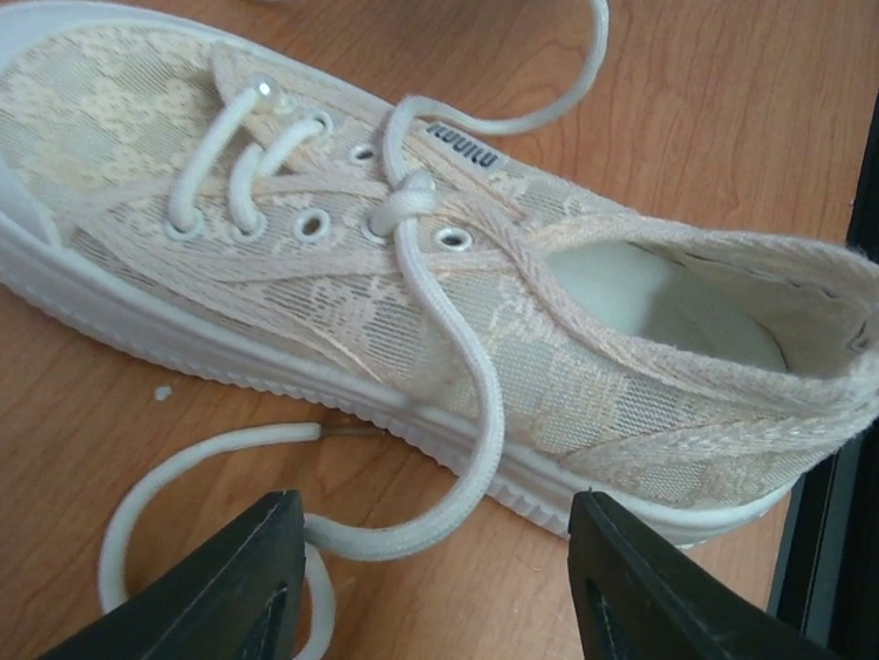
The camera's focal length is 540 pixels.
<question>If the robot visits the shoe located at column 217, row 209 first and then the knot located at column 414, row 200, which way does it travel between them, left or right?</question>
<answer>Right</answer>
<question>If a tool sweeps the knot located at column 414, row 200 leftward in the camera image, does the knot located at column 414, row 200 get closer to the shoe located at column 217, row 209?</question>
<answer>Yes</answer>
